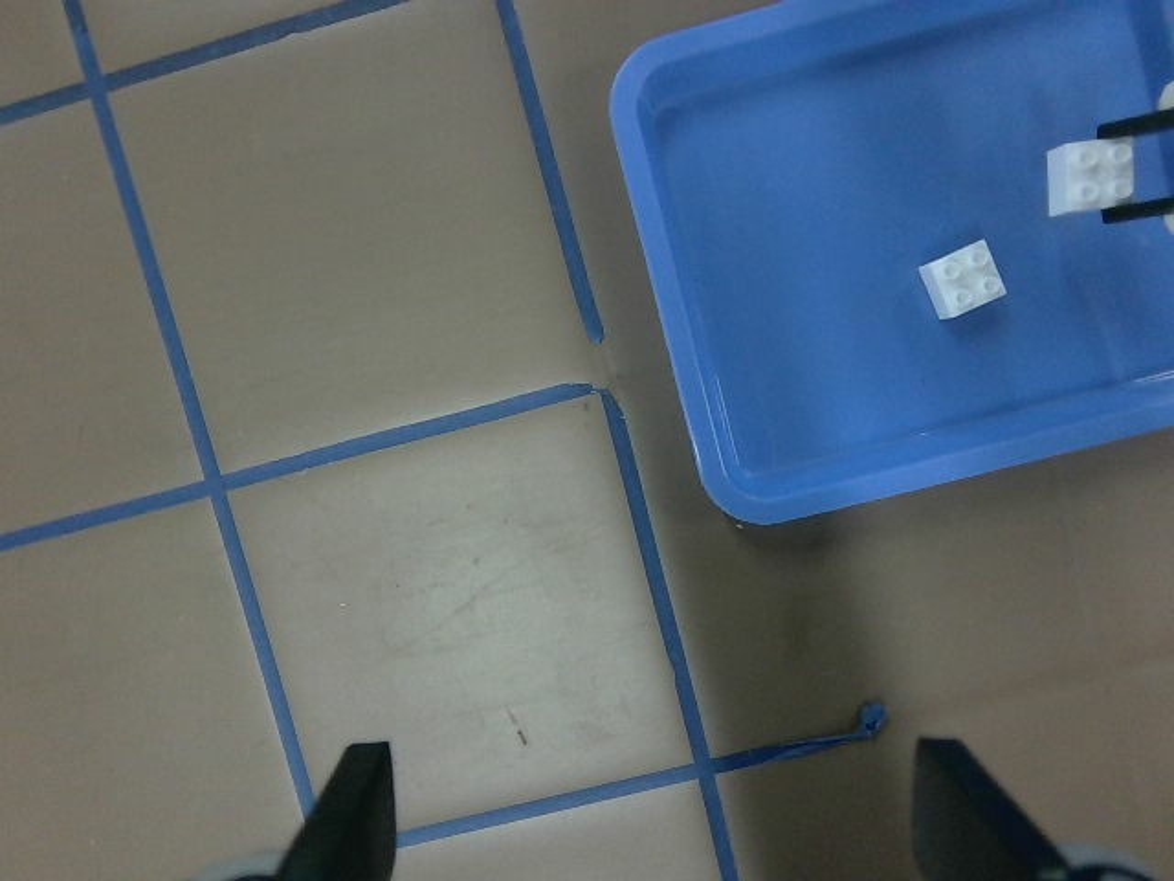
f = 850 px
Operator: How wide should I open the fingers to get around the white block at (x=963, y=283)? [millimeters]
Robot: Maybe 37 mm.
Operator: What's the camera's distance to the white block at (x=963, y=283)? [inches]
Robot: I'd say 18.2 in.
